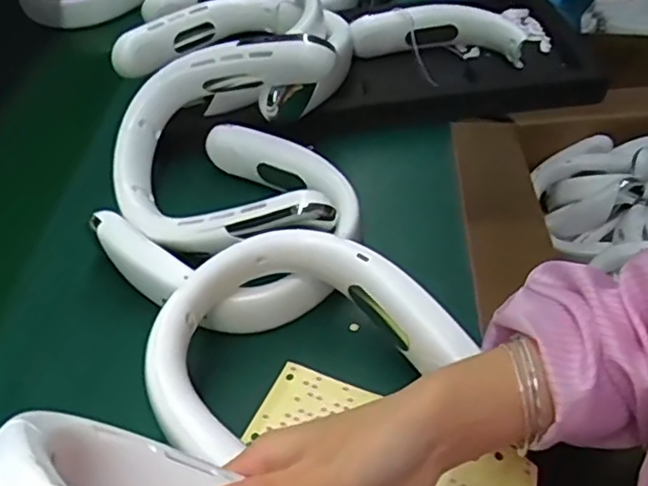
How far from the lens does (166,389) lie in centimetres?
37.9

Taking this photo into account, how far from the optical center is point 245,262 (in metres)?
0.45

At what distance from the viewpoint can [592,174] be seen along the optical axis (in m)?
1.16

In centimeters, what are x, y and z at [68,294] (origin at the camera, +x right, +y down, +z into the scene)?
(-21.5, 4.3, 53.6)

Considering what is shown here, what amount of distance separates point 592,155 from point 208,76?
87.2 centimetres

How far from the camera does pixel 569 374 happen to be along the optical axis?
1.150 feet

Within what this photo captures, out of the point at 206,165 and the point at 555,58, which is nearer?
the point at 206,165

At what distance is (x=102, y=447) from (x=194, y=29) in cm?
59.1

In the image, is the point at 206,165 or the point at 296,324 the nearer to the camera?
the point at 296,324

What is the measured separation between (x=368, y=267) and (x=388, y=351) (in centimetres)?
8.6

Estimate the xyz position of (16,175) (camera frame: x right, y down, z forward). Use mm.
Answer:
(-440, -96, 915)

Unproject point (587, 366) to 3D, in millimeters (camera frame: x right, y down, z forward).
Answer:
(146, 68, 352)

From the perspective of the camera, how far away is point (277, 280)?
0.47 meters

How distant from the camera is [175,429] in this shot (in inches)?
14.42

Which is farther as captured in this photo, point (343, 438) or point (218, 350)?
point (218, 350)

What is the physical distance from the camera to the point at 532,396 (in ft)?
1.13

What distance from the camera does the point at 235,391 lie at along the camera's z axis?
50.4cm

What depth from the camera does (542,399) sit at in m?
0.34

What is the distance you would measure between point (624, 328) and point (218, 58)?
0.39 meters

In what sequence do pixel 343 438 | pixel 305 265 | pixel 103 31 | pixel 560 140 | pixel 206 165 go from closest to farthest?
1. pixel 343 438
2. pixel 305 265
3. pixel 206 165
4. pixel 103 31
5. pixel 560 140

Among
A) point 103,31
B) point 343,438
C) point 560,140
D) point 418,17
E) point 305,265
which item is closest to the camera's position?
point 343,438

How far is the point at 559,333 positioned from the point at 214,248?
0.27 metres

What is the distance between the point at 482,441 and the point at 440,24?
54.8cm
